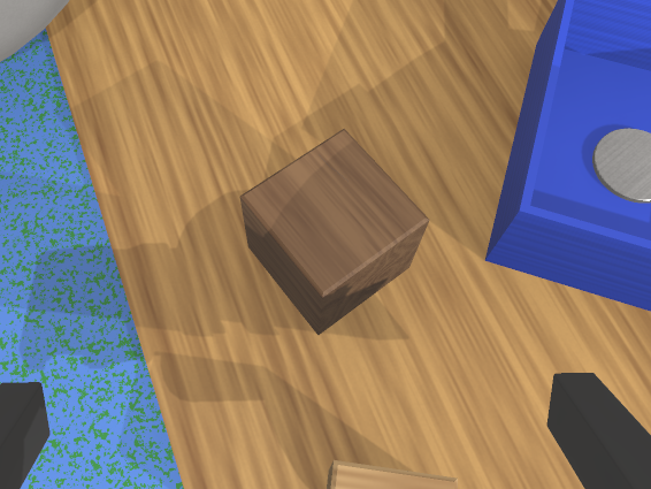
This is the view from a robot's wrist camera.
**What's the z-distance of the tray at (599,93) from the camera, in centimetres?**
approx. 20.9 centimetres

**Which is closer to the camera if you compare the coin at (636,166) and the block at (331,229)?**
the block

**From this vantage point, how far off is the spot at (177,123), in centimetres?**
approx. 20.2 centimetres

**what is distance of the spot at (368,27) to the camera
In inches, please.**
approx. 8.7 inches

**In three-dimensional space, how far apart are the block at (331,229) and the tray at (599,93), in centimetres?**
approx. 11.1 centimetres

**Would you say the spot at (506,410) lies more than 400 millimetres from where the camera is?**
nope

